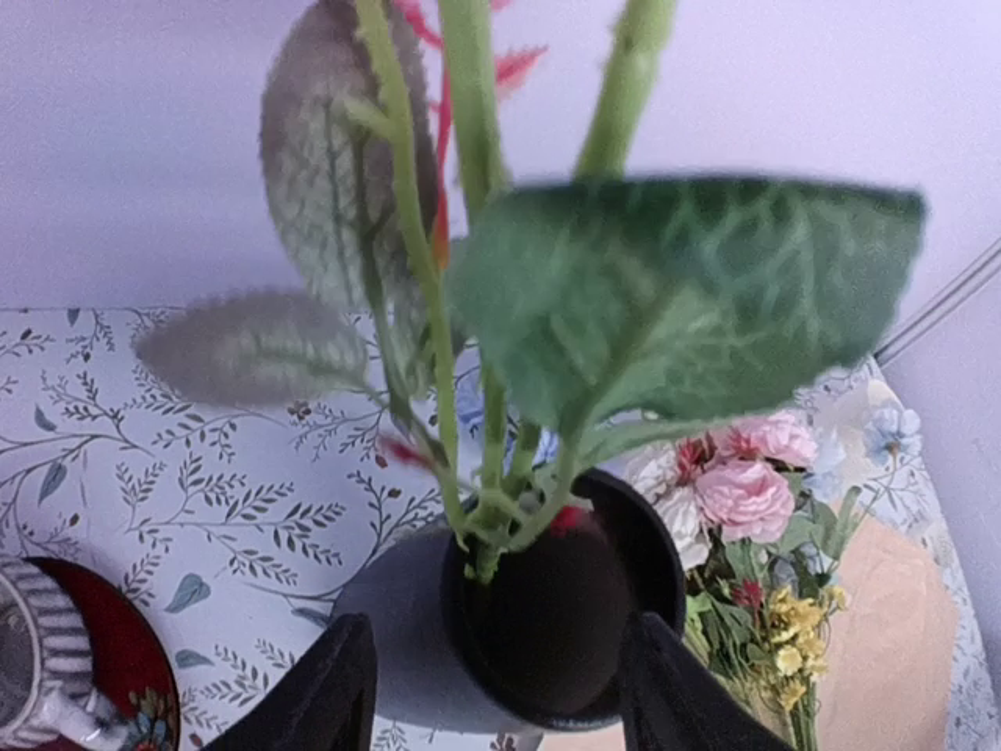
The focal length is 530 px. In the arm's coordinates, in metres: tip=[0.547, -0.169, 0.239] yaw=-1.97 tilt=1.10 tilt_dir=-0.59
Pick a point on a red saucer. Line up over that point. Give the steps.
Red saucer: pixel (133, 676)
Going straight down, the gripper lands at: (468, 647)
Offset right in the picture ≈ -0.128 m
Offset up in the picture ≈ -0.026 m
Picture right, in the arm's axes = (cos(yaw), sin(yaw)) = (cos(-1.97), sin(-1.97)) = (-0.389, -0.921)
Picture up, in the arm's axes = (-sin(yaw), cos(yaw)) = (0.921, -0.389)
Move = offset right · picture right + offset up · picture up = -0.128 · (-0.389, -0.921) + (-0.026) · (0.921, -0.389) = (0.026, 0.128) m
New position = tip + move = (0.547, -0.169) + (0.026, 0.128) = (0.573, -0.041) m
Length of the move = √(0.026² + 0.128²) = 0.131 m
Already lined up (within 0.02 m)? 0.131 ≥ 0.02, so no
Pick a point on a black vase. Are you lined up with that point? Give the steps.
Black vase: pixel (512, 656)
Going straight down, the gripper lands at: (468, 647)
Offset right in the picture ≈ 0.012 m
Offset up in the picture ≈ -0.002 m
Picture right, in the arm's axes = (cos(yaw), sin(yaw)) = (cos(-1.97), sin(-1.97)) = (-0.389, -0.921)
Picture up, in the arm's axes = (-sin(yaw), cos(yaw)) = (0.921, -0.389)
Move = offset right · picture right + offset up · picture up = 0.012 · (-0.389, -0.921) + (-0.002) · (0.921, -0.389) = (-0.007, -0.010) m
New position = tip + move = (0.547, -0.169) + (-0.007, -0.010) = (0.540, -0.179) m
Length of the move = √((-0.007)² + (-0.010)²) = 0.012 m
Lined up (within 0.02 m)? 0.012 < 0.02, so yes
